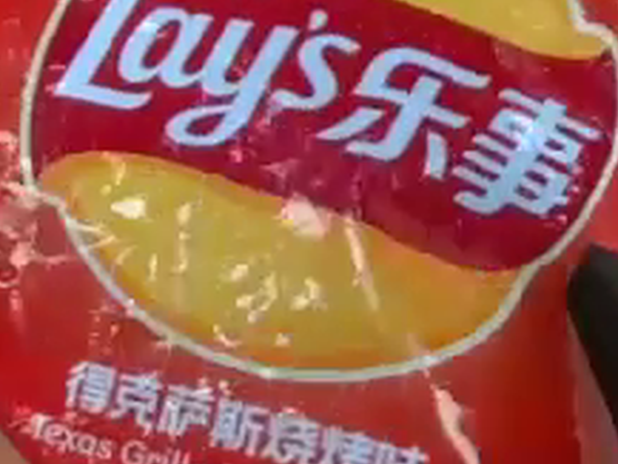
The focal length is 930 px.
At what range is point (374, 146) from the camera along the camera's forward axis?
132mm

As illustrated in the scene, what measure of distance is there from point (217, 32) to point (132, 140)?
0.020 meters

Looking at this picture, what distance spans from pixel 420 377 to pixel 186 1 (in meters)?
0.061

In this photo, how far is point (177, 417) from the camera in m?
0.116

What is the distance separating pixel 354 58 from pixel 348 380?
0.045 m

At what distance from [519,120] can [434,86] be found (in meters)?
0.012

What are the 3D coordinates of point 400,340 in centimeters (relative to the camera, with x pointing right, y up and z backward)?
(1.1, -1.4, -12.4)

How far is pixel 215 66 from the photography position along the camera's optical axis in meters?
0.131

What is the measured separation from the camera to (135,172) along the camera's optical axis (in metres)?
0.127

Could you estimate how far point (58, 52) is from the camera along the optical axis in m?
0.129

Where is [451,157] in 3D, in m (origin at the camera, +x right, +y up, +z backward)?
(0.019, 0.010, -0.133)

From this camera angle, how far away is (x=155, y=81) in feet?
0.425

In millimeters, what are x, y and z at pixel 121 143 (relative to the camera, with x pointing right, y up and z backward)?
(-26, 12, -127)

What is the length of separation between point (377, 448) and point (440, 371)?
13 mm

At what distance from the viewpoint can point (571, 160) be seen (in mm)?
135

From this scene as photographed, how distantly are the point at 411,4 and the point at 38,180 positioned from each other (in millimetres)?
57

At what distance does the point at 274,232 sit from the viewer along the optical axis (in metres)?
0.127

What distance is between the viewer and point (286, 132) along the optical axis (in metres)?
0.130
